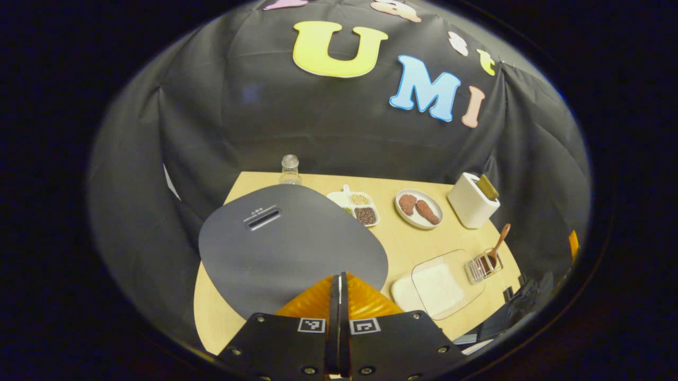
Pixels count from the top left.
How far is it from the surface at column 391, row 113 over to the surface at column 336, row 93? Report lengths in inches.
9.3 inches

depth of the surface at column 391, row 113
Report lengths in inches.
22.6 inches

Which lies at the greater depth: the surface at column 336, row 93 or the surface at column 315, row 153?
The surface at column 315, row 153

